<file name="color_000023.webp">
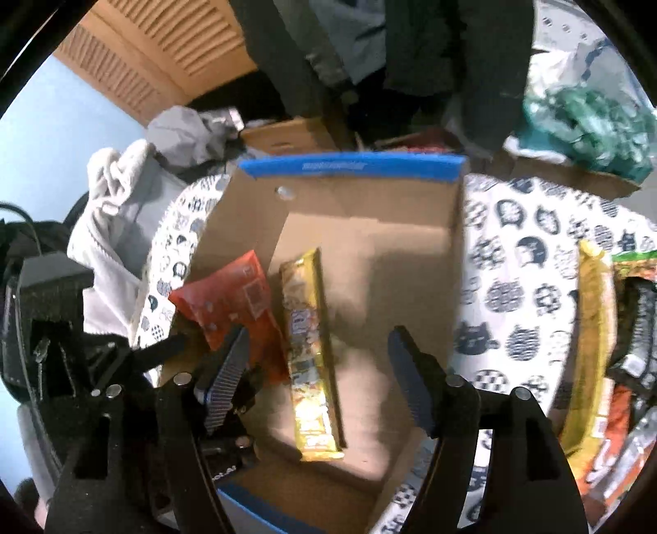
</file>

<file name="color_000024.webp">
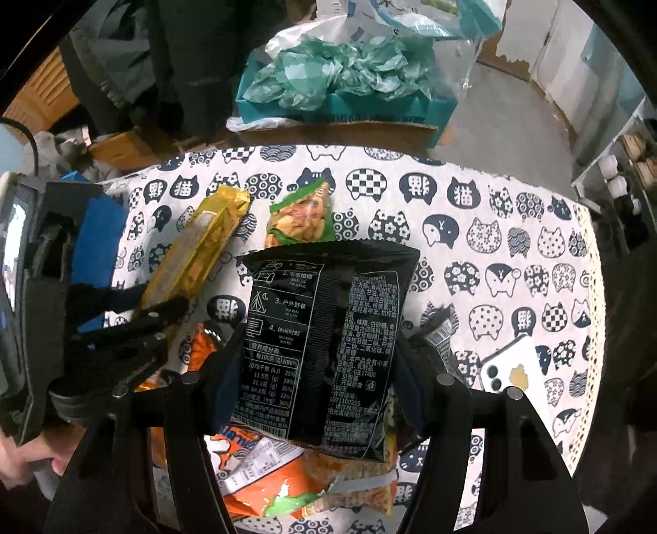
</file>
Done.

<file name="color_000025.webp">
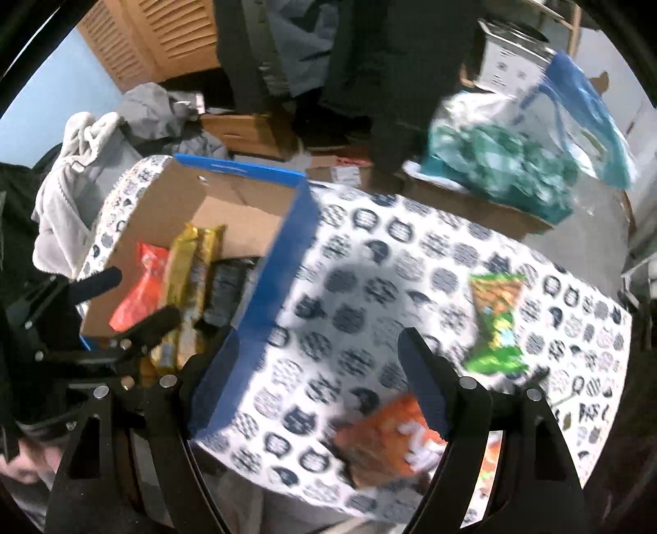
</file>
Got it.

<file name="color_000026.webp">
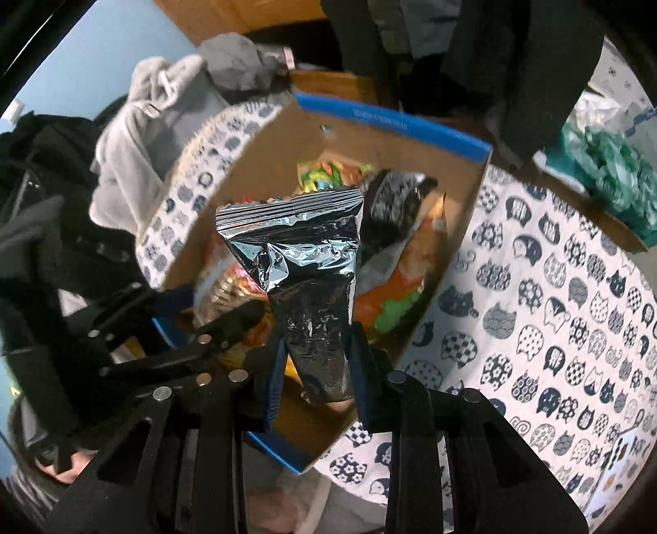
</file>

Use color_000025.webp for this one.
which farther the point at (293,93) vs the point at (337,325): the point at (293,93)
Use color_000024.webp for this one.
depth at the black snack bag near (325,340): 0.097 m
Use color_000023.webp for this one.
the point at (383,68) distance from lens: 0.367 m
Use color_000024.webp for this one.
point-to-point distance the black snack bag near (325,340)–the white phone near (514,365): 0.220 m
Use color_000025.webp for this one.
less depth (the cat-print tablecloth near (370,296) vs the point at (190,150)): the cat-print tablecloth near (370,296)
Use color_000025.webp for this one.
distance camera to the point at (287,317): 0.314 m
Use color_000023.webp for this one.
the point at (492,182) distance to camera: 0.218 m
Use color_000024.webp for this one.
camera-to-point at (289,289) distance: 0.105 m
